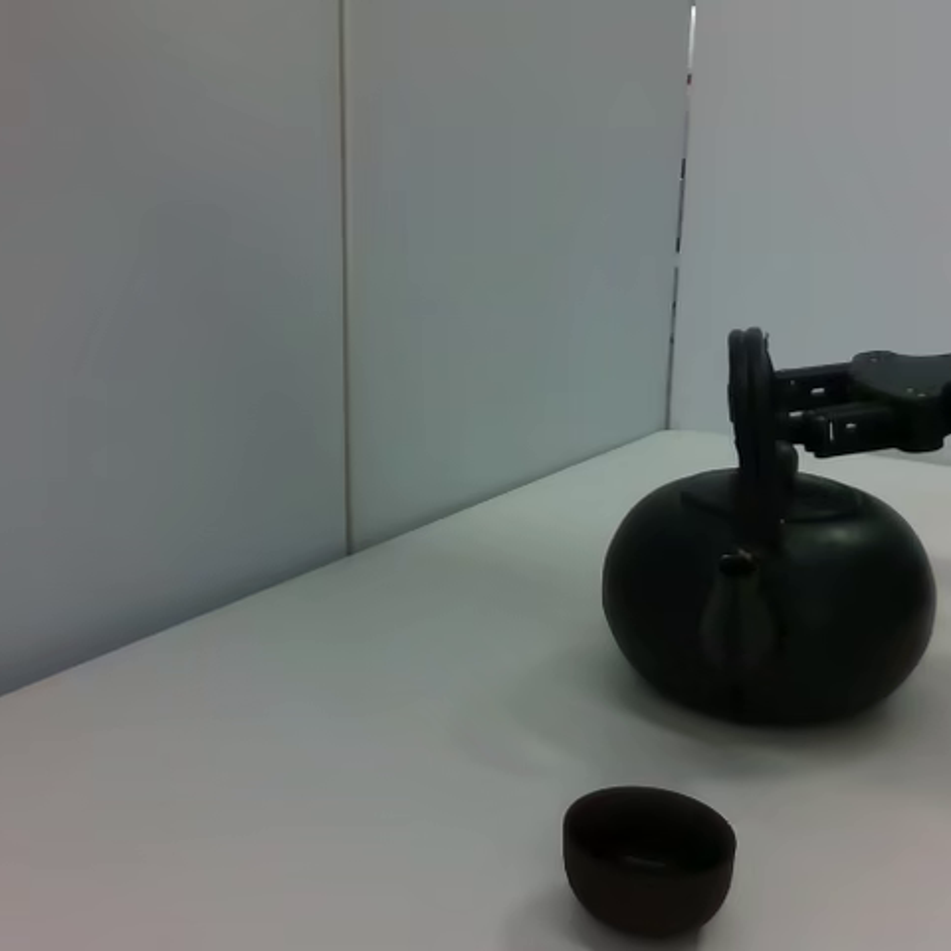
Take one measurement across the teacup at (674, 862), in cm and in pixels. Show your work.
Actual size ≈ 4.9 cm
Edges: (565, 862), (734, 862)
Size in the image = 734 − 565 = 169 px
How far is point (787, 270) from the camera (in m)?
0.926
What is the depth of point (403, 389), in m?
0.718
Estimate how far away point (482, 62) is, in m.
0.723
